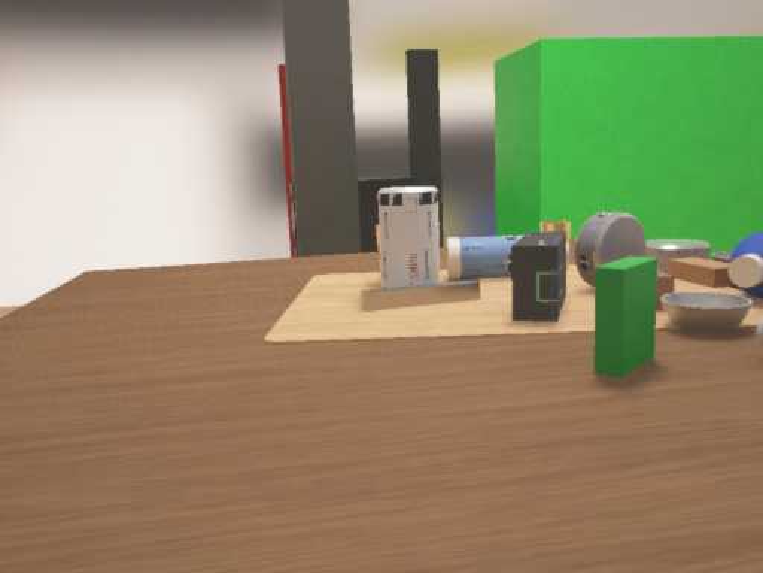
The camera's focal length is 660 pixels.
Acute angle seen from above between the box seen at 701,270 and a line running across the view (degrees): 78 deg
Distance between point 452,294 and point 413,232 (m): 0.079 m
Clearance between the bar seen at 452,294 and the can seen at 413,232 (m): 0.008 m
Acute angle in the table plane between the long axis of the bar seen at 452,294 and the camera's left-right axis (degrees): 17 deg
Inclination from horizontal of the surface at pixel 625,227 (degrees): 90 deg
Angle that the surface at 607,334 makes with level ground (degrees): 90 deg
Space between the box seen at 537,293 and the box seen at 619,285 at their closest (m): 0.104 m
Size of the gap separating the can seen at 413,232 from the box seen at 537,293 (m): 0.095 m
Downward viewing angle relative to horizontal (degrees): 10 deg
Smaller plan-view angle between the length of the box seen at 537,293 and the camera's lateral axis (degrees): 71 deg
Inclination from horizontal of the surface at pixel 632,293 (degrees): 90 deg
